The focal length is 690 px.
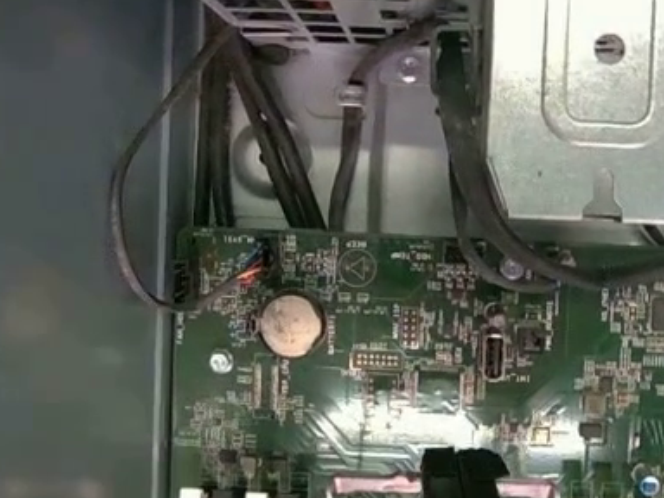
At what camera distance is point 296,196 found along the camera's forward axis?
0.784ft

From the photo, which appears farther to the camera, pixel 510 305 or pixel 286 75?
pixel 286 75

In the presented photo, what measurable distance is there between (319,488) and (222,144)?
0.399ft

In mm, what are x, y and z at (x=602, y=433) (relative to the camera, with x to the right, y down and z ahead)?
(89, 61, 219)

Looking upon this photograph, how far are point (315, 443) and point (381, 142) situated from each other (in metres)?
0.10

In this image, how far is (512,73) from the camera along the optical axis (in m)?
0.14

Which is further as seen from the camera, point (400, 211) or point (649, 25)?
point (400, 211)

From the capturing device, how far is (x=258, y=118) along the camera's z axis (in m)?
0.23

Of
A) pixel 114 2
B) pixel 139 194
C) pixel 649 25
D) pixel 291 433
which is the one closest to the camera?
pixel 649 25

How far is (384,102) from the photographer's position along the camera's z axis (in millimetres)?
235

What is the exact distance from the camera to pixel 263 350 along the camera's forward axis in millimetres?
233

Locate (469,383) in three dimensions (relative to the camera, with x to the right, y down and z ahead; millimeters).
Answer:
(45, 44, 224)

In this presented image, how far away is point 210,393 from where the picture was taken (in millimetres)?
237

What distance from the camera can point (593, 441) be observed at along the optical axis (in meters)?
0.22

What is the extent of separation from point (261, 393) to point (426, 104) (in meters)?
0.11

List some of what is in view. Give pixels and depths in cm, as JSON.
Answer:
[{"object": "green motherboard", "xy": [663, 367], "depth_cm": 21.5}]

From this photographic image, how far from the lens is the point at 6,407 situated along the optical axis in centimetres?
15.0
